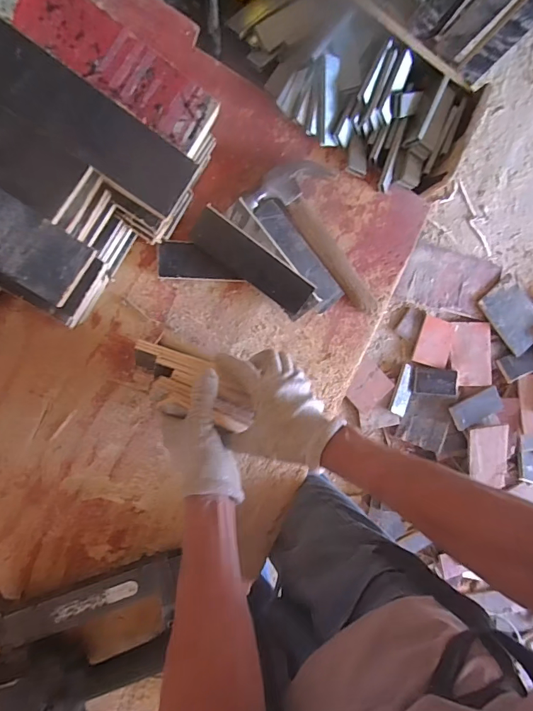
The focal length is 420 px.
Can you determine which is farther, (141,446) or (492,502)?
(141,446)

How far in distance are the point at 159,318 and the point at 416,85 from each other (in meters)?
0.506

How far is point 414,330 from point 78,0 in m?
1.171

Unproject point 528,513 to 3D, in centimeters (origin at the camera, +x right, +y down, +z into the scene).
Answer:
(20.5, 12.3, 32.9)

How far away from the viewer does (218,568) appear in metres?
0.381

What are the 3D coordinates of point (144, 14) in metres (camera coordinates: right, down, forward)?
(-0.147, -0.413, 0.509)

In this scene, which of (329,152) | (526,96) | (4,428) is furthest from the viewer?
(526,96)

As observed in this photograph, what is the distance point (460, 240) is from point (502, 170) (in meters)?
0.260

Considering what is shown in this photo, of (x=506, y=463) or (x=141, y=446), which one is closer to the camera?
(x=141, y=446)

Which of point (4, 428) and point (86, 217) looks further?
point (4, 428)

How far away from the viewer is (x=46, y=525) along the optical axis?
1.815 ft

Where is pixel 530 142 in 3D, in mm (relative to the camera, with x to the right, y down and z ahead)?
(845, -682, 1345)

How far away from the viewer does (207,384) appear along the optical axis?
44.5cm

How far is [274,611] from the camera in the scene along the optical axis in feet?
1.670

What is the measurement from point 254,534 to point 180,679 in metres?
0.316

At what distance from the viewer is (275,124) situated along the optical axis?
55.8cm

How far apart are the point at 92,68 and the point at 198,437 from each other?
354 millimetres

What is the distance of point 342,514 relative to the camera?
0.553 meters

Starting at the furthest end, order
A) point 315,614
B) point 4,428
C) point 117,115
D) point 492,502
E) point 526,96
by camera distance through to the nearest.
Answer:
point 526,96 → point 4,428 → point 315,614 → point 117,115 → point 492,502

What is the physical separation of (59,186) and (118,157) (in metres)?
0.059

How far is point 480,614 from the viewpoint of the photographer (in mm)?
390

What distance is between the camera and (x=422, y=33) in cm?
115.8

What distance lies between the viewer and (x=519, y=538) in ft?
1.081
